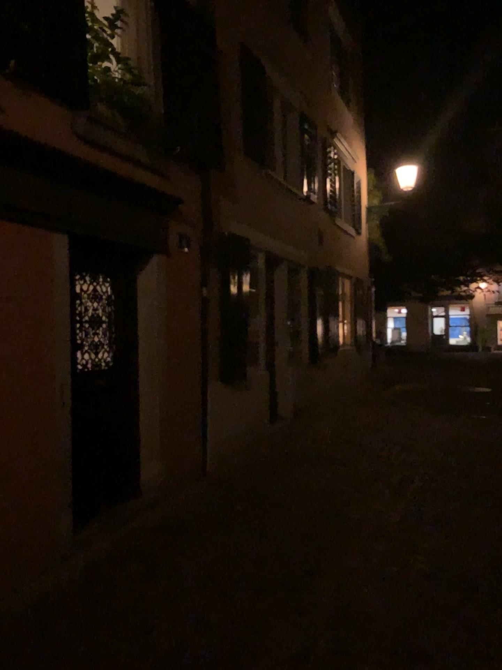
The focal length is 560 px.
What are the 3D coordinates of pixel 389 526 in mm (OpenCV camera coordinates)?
(997, 1415, 4012)

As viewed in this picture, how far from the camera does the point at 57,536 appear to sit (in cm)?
347

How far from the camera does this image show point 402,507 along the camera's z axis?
14.3 feet

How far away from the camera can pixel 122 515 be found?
13.7 ft

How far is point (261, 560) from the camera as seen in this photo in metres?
3.54

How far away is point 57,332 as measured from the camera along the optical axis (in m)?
3.49

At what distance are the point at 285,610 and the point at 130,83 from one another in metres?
3.62

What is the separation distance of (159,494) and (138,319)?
1.47 meters

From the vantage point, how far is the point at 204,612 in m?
2.95

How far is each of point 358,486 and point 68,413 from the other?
8.66 ft

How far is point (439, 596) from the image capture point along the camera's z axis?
9.88 ft

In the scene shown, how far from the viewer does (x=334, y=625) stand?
2801mm

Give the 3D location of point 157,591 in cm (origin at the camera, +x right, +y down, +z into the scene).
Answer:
(-52, 149, 317)

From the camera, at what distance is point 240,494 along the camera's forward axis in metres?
4.73

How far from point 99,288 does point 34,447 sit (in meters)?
1.35

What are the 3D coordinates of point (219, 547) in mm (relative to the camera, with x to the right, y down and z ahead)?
(-201, 1454, 3730)
